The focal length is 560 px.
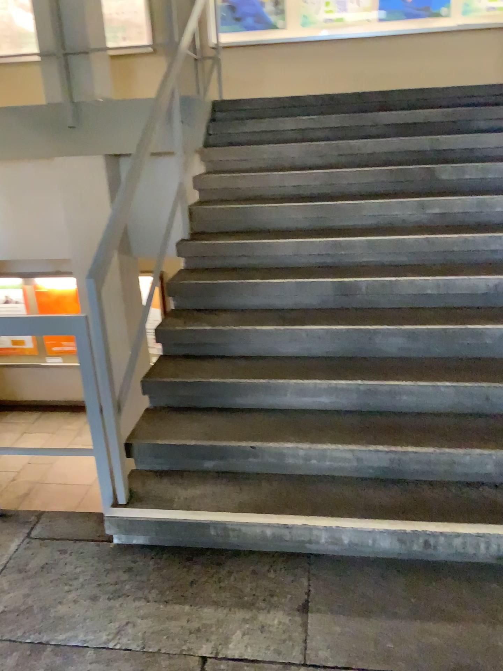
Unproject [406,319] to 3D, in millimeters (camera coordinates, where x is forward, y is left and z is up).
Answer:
(2818, -787, 42)

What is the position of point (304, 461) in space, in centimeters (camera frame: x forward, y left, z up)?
(234, -22, -56)

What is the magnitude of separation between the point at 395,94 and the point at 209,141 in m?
1.46

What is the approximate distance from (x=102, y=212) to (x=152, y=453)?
2.29 metres

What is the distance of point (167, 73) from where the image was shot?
122 inches

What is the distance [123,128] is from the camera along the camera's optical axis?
155 inches

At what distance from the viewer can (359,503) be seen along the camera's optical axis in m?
2.20

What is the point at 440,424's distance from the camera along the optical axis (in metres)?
2.39

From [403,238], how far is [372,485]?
1.53 meters

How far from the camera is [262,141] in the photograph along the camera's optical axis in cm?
394

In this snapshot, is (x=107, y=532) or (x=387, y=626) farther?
(x=107, y=532)

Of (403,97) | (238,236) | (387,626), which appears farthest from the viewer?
(403,97)

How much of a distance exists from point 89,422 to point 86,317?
0.43 meters

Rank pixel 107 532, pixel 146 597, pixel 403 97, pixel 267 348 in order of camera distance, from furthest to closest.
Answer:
pixel 403 97 > pixel 267 348 > pixel 107 532 > pixel 146 597

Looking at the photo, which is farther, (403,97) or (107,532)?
(403,97)

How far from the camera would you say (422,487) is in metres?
2.25

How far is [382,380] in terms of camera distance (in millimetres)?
2529

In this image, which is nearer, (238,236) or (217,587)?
(217,587)

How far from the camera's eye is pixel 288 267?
3154 millimetres

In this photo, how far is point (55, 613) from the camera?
1.95 m

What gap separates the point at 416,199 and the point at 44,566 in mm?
2750

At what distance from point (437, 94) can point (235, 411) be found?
9.66ft

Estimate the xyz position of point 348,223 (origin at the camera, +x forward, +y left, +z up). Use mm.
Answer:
(3332, -586, 629)
